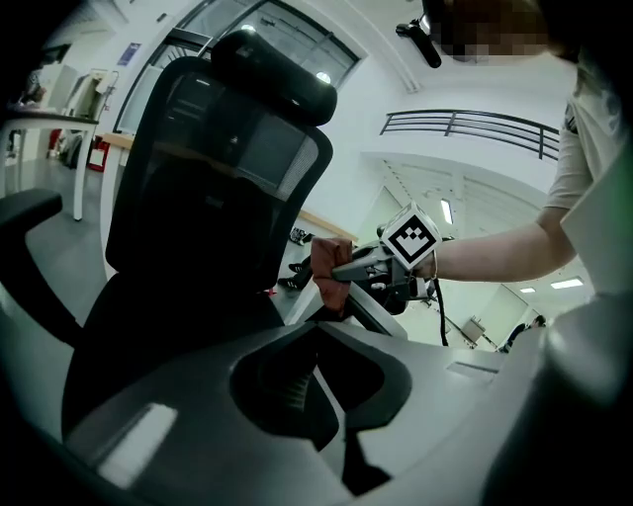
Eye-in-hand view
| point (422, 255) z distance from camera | 18.3 centimeters |
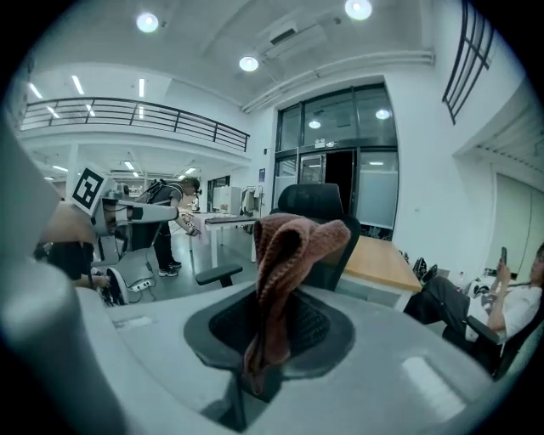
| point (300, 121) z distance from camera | 336.5 centimeters |
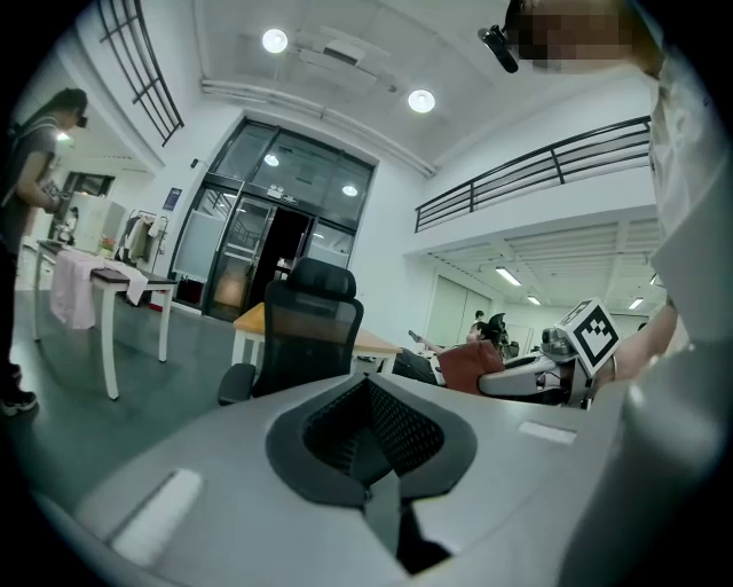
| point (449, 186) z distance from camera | 323.4 centimeters |
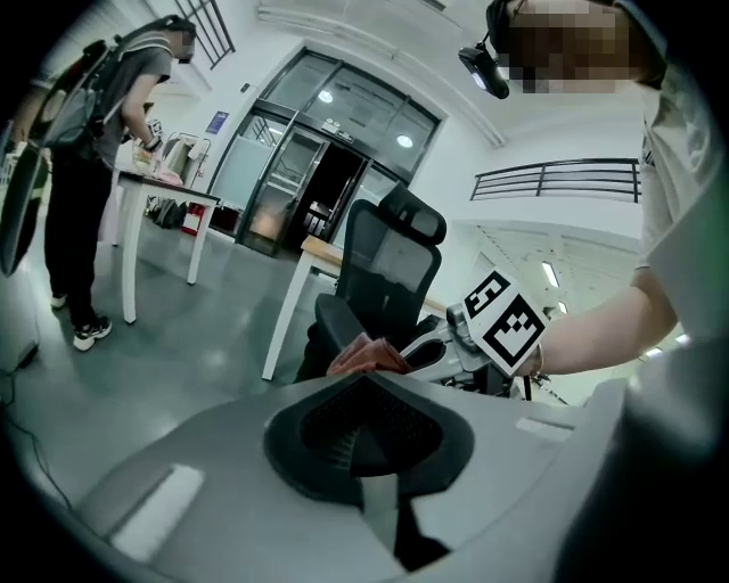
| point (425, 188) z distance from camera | 298.6 centimeters |
